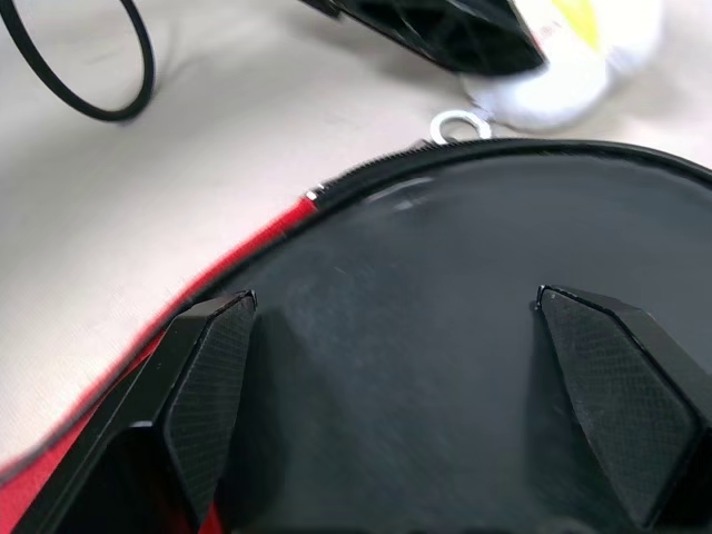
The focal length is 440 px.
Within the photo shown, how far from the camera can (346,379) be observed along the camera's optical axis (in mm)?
97

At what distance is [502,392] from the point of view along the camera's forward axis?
0.096 m

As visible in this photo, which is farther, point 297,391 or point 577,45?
point 577,45

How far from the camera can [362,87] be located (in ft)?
0.556

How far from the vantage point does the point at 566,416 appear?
9.2 cm

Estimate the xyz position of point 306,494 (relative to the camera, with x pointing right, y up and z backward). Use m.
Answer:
(-0.008, -0.044, -0.085)

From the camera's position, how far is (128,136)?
0.546 feet

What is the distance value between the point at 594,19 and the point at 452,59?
0.149ft

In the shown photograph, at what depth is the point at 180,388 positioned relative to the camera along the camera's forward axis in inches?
2.51

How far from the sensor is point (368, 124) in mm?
159

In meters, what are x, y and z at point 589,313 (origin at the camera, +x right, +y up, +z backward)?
(0.045, -0.009, -0.082)

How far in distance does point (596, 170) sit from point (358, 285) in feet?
0.251

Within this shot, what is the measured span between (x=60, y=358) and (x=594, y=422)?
127mm

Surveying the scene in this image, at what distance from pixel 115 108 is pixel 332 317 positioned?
0.138 metres

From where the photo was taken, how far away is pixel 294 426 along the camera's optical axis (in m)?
0.092

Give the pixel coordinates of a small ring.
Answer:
(453, 126)

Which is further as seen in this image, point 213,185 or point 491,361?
point 213,185
